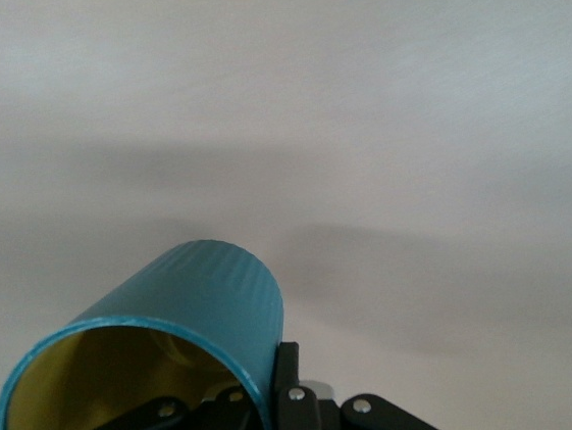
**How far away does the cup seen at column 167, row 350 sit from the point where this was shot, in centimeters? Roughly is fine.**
21cm

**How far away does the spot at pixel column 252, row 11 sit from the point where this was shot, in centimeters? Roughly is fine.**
25cm

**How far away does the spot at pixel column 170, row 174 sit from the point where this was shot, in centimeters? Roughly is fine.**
28cm

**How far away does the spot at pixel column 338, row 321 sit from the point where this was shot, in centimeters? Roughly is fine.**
29cm

